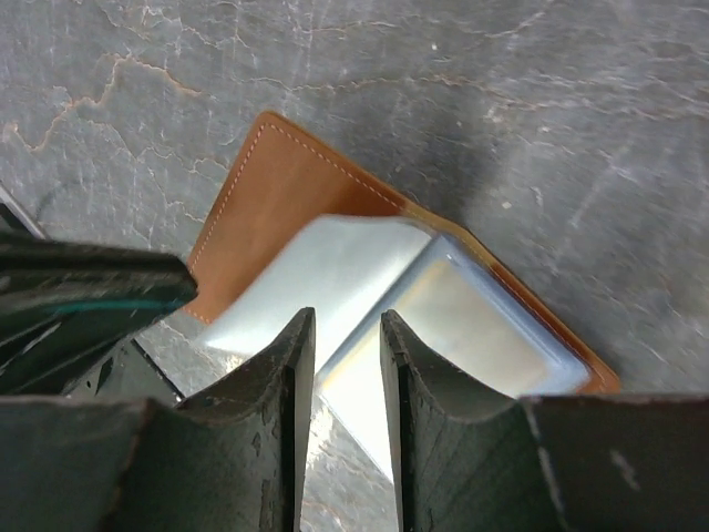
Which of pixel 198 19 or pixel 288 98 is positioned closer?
pixel 288 98

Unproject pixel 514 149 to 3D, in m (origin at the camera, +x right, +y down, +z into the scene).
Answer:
(0.056, -0.041, 0.149)

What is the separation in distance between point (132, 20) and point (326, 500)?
291 millimetres

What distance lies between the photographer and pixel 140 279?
13.1 cm

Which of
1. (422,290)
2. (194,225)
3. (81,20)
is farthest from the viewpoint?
(81,20)

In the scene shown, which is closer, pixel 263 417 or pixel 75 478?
pixel 75 478

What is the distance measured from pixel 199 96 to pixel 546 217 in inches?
7.19

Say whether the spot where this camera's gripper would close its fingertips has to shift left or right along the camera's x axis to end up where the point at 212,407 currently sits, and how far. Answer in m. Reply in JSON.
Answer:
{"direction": "left", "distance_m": 0.021}

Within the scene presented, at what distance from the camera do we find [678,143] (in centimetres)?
12.4

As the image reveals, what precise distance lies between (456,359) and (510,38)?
11.3cm

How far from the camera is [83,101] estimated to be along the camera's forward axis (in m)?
0.290

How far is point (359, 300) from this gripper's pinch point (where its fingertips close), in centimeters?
2.8

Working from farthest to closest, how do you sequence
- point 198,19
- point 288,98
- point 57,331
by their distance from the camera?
1. point 198,19
2. point 288,98
3. point 57,331

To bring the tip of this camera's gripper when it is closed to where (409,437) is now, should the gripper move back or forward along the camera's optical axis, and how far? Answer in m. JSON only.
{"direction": "back", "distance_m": 0.072}

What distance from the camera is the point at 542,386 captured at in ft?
0.508

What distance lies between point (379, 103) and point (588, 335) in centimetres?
11.6

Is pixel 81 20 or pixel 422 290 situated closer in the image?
pixel 422 290

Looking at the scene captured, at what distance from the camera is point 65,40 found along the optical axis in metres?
0.287

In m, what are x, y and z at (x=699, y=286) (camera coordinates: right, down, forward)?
(0.103, 0.006, 0.128)

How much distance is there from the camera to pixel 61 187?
32.9 centimetres

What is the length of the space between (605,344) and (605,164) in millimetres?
59

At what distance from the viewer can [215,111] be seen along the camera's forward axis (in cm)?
22.4

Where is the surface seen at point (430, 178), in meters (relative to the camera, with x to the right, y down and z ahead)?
(0.030, -0.034, 0.167)

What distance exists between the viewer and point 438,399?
0.243 ft

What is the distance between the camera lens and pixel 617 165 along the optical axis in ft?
0.438

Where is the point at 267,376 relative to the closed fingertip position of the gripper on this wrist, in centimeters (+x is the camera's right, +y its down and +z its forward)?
(-1.5, 0.5, -6.0)

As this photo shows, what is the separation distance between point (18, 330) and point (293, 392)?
82 mm
